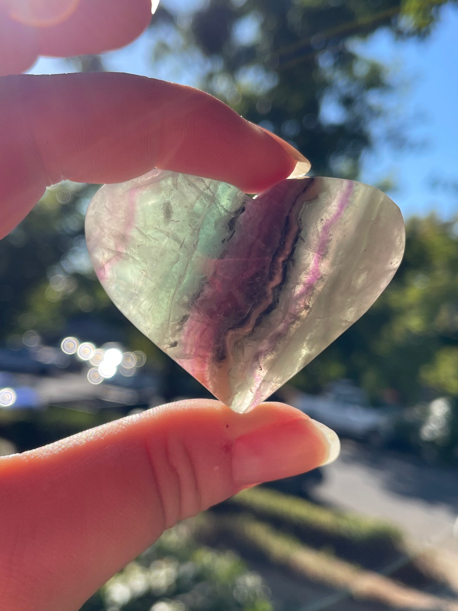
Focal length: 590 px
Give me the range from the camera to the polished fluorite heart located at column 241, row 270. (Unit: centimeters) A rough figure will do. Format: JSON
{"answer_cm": 9}
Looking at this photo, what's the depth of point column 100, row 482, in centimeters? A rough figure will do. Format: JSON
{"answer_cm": 9}
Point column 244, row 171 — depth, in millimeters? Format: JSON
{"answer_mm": 96}
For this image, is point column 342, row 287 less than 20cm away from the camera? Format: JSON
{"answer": true}
